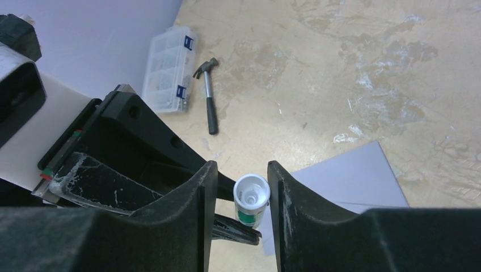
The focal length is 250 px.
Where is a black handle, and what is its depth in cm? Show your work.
Pixel: (211, 107)
Endpoints: (210, 97), (214, 134)
Apparent span = sqrt((214 - 210)**2 + (134 - 97)**2) = 37 px
Real span ~ 8.1 cm
Depth = focal length * real span / apparent span = 250 * 8.1 / 37 = 54.7 cm
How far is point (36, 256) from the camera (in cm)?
3.1
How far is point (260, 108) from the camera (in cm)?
45.6
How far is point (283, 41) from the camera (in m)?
0.452
